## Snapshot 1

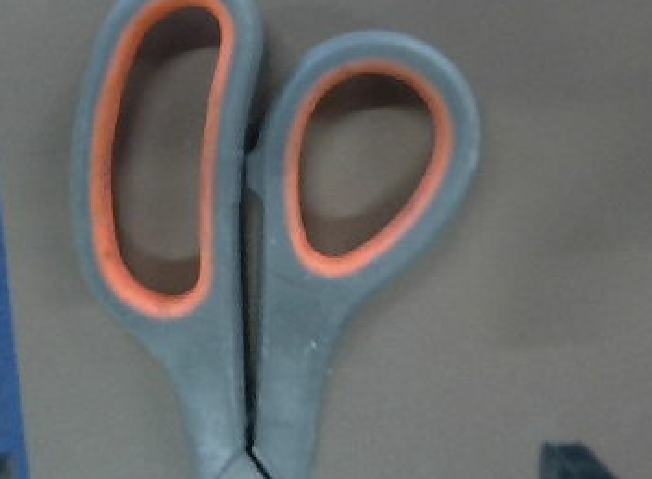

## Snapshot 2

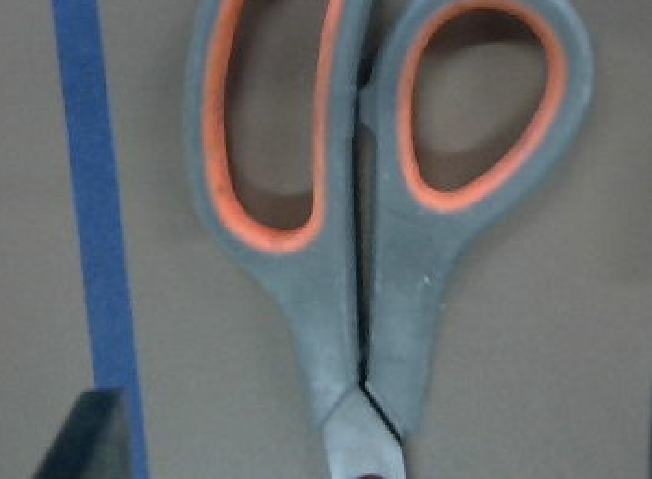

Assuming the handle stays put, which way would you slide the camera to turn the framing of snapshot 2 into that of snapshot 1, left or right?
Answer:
Right.
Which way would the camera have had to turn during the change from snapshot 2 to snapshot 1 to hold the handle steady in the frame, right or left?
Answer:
Left.
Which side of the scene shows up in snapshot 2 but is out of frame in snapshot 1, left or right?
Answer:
Left.
